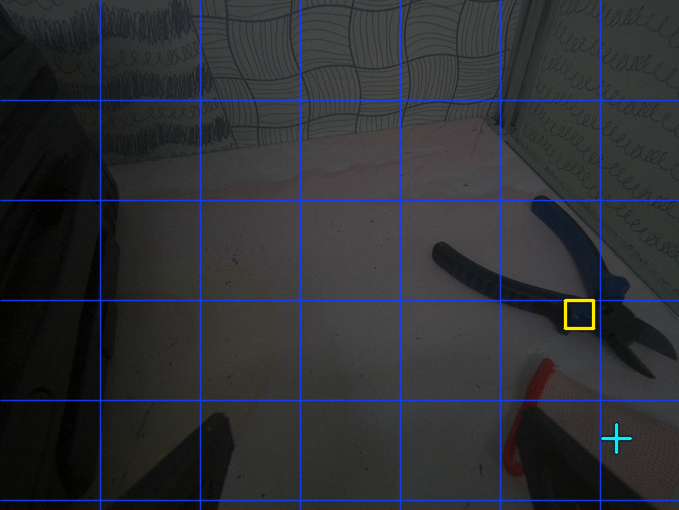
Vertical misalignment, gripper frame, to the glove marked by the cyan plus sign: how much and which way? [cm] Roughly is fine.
down by 5
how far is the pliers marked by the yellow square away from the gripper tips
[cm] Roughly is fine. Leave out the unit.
16
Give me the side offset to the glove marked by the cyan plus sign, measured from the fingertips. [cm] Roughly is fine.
right by 12
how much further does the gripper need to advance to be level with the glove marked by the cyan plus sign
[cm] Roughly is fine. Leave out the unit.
3
